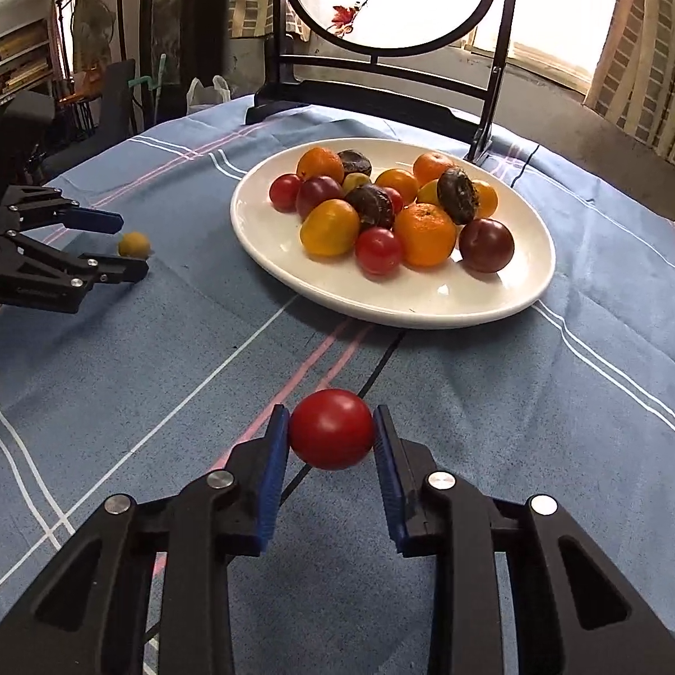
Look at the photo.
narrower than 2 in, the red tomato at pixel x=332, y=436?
yes
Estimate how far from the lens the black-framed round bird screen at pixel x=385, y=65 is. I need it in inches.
about 14.4 in
